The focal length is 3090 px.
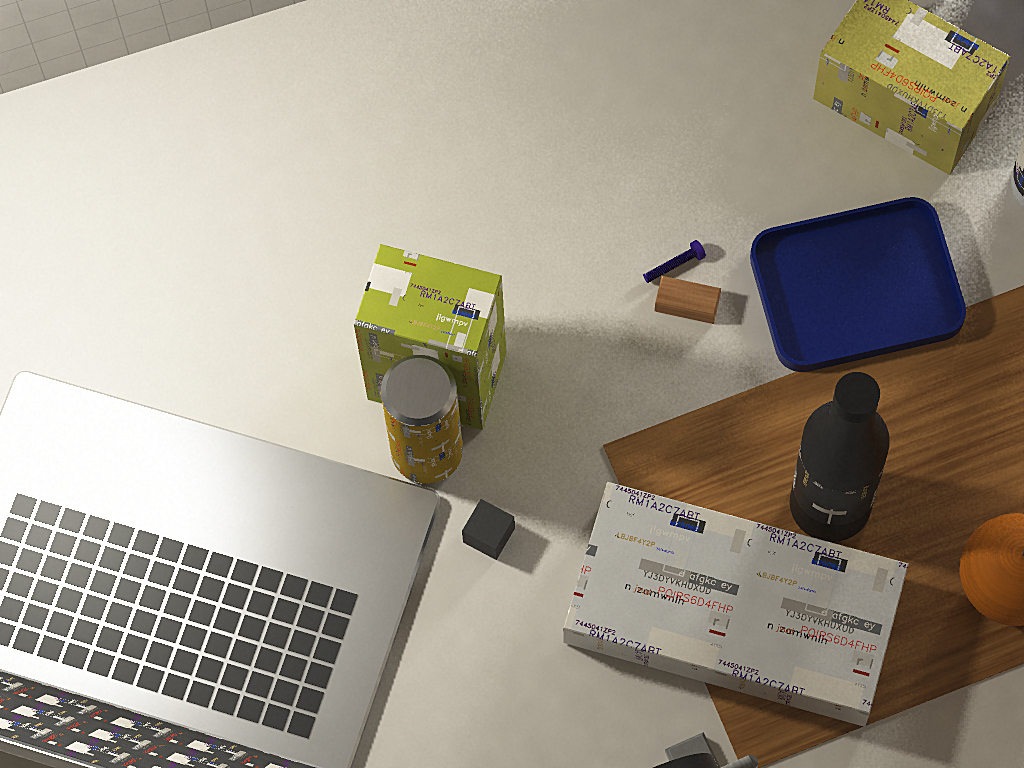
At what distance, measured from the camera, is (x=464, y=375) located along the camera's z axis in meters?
2.181

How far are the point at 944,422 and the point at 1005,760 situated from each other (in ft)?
0.839

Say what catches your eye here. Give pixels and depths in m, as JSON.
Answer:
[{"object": "tray", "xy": [857, 284], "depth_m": 2.310}, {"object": "bottle", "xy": [840, 461], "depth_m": 2.099}]

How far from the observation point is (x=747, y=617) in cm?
218.4

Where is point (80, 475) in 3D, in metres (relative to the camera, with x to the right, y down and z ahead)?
(-0.316, 0.067, 2.262)

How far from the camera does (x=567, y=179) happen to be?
7.711ft

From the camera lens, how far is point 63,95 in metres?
2.384

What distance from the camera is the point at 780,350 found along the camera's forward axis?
228.0 cm

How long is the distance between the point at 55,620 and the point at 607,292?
476 millimetres

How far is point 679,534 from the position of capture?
2.207 m

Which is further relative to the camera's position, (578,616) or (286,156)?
(286,156)

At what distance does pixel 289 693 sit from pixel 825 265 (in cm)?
51.4

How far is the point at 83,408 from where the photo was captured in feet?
7.481

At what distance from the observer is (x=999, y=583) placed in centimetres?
216.0

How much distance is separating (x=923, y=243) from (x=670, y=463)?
25.9cm

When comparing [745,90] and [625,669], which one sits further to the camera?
[745,90]

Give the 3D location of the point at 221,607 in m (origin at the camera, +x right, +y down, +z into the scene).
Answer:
(-0.209, 0.161, 2.224)
